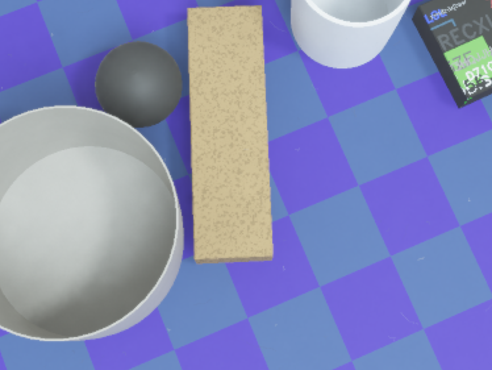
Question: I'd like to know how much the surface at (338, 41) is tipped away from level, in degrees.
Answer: Approx. 89°

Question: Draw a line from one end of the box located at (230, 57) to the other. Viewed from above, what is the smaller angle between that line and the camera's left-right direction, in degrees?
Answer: Approx. 88°

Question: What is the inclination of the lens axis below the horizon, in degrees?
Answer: Approx. 80°

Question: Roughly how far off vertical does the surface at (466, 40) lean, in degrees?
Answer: Approx. 90°

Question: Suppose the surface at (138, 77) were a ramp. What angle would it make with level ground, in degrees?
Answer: Approx. 8°

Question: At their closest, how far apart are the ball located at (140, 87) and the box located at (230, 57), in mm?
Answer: Approx. 5 mm

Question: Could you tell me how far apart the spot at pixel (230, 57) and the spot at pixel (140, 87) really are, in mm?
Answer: Approx. 67 mm

